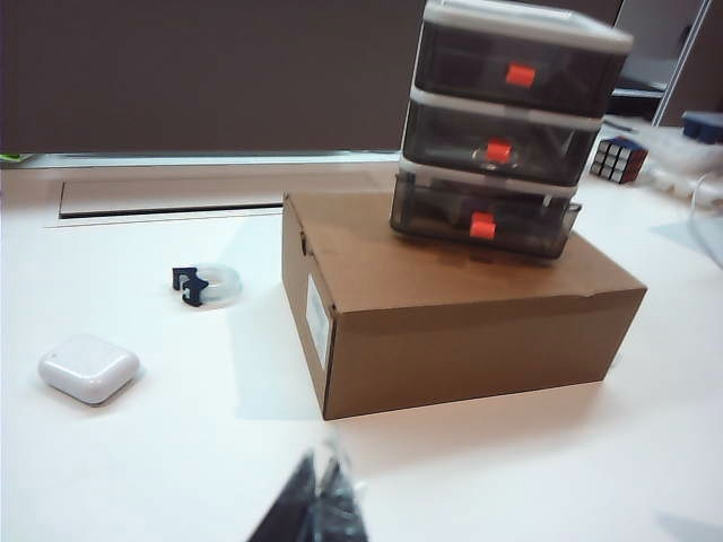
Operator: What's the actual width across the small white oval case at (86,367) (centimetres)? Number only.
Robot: 5.2
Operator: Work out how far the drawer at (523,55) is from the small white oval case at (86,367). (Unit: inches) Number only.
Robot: 13.4
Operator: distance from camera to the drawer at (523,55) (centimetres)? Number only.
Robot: 32.5
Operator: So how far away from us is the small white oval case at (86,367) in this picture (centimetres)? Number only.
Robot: 33.0
